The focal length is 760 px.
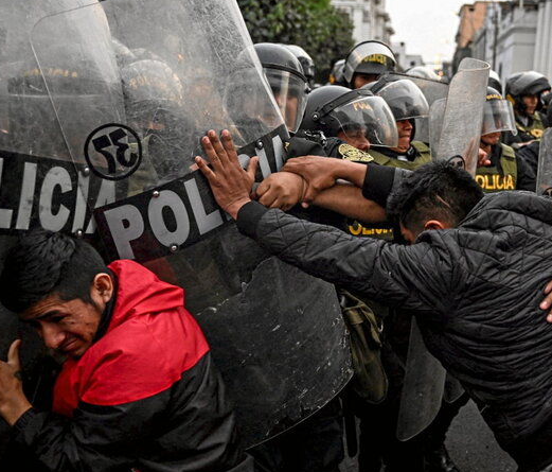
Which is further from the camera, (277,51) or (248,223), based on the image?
(277,51)

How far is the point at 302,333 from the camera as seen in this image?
2062mm

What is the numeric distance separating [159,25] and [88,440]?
990 mm

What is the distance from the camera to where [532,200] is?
198 cm

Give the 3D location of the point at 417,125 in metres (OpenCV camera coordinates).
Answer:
(0.91, -0.71, 4.89)

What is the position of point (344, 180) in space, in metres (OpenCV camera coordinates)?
(0.22, -0.17, 2.39)

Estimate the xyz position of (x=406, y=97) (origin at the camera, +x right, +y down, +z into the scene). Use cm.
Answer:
(75, -79, 435)

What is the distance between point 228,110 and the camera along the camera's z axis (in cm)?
187

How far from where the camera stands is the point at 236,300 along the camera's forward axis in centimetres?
194

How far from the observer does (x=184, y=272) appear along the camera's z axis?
6.22 ft

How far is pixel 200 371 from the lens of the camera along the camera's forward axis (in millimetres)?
1870

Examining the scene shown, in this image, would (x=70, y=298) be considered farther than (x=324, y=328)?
No

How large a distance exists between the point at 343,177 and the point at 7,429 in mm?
1185

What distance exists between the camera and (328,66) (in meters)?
25.5

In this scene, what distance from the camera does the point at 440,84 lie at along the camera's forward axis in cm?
529

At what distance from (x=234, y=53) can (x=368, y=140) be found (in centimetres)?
169

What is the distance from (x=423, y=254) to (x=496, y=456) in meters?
2.80

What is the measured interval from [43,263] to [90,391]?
0.34 metres

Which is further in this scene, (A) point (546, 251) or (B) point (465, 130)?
(B) point (465, 130)

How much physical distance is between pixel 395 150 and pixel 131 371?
8.28 feet

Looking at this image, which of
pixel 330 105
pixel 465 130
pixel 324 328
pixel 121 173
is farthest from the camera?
pixel 330 105

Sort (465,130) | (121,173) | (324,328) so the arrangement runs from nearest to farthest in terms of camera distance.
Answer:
(121,173) < (324,328) < (465,130)

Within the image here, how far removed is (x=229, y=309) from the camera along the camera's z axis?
194cm
